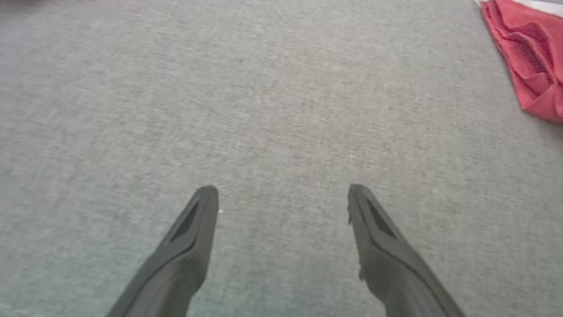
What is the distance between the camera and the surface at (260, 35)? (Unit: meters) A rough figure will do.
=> 0.18 m
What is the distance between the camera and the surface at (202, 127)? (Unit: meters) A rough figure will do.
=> 0.14 m
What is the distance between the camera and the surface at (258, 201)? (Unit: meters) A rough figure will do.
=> 0.13 m
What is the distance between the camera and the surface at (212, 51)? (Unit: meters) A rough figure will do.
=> 0.17 m
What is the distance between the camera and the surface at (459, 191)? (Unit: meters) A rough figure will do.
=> 0.14 m
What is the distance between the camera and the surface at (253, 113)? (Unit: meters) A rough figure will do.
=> 0.15 m
